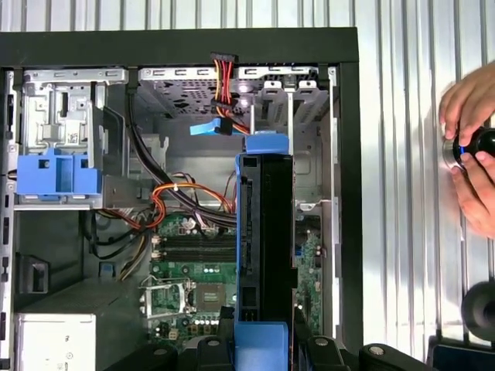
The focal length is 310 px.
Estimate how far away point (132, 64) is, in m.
0.297
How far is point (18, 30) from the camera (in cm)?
47.7
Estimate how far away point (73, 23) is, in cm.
48.3
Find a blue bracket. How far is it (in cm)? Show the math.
Position in the image: (50, 175)
Endpoints: (17, 174), (100, 174)
Size in pixels = 100 - 17 = 83 px
True size ≈ 8.3 cm
Depth = focal length · true size / size in pixels = 310 · 8.3 / 83 = 31.0 cm
